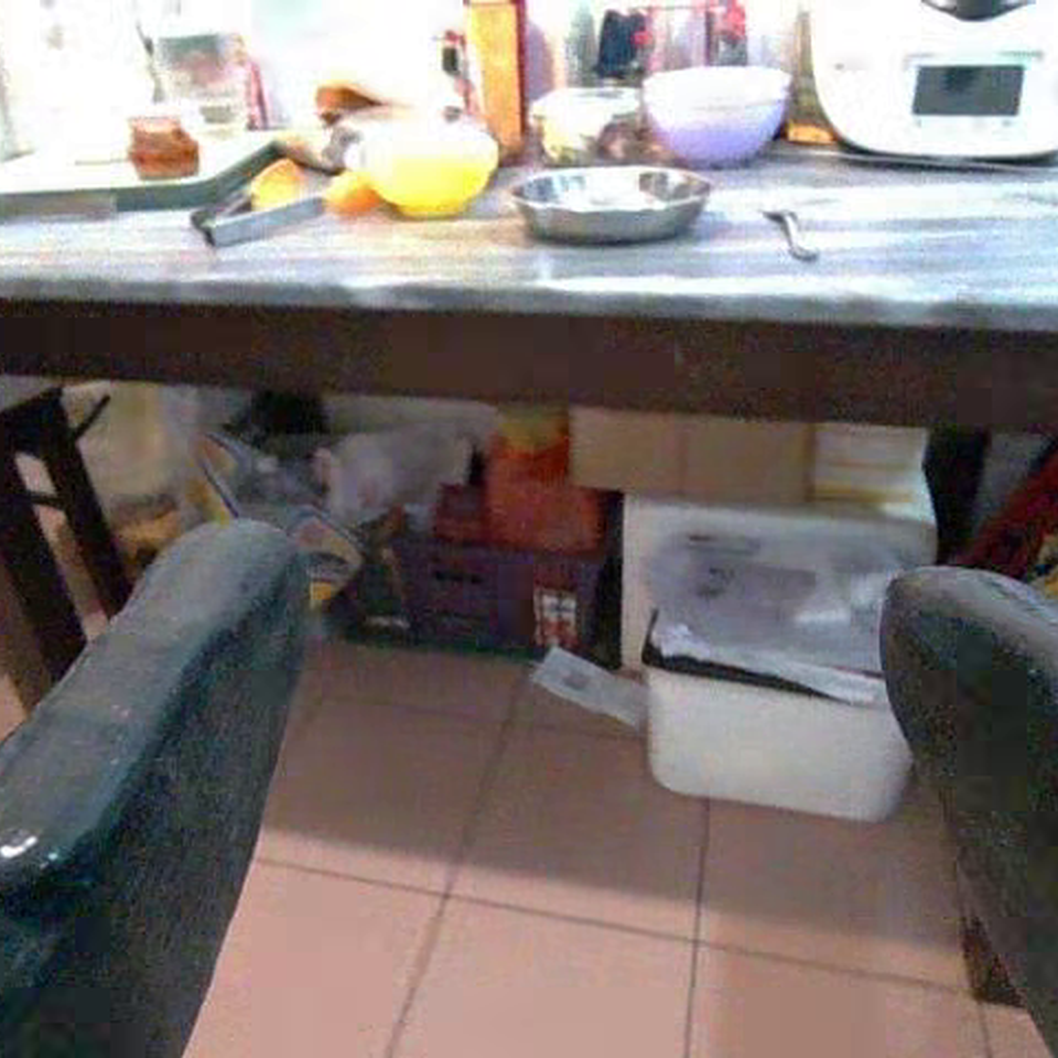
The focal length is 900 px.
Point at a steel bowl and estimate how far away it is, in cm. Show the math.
Position in the image: (649, 214)
Opposite edges: (519, 206), (704, 206)
Size in pixels = 704 - 519 = 185 px
Physical size ≈ 13.2 cm
Depth = focal length · physical size / size in pixels = 900 · 13.2 / 185 = 64.2 cm
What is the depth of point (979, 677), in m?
0.085
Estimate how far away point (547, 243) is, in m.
0.642
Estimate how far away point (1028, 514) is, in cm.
110.8
